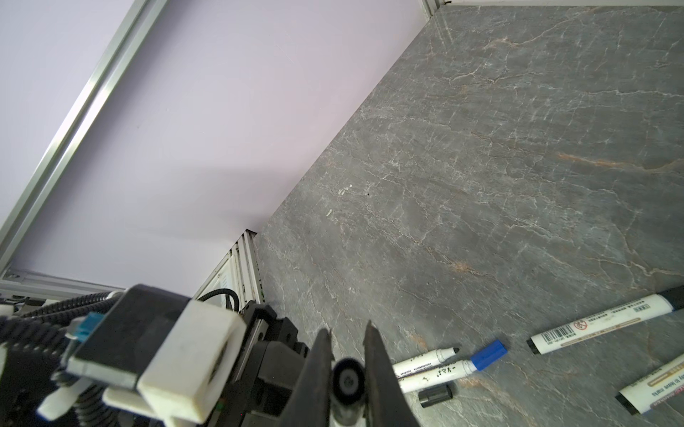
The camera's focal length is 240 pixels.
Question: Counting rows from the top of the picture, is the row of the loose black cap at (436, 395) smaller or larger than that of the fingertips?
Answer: Larger.

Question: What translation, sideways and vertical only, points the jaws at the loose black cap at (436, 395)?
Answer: 9.8 centimeters to the right, 19.7 centimeters down.

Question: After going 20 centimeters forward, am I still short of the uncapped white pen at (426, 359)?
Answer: No.

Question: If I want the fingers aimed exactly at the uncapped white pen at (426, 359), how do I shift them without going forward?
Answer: 9.3 centimeters to the right, 18.3 centimeters down.

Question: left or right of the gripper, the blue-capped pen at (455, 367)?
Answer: Right.

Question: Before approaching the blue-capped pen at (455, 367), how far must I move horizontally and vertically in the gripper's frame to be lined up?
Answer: 11.8 centimeters to the right, 17.1 centimeters down.

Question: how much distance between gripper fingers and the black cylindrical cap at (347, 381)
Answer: ~2.2 centimeters.

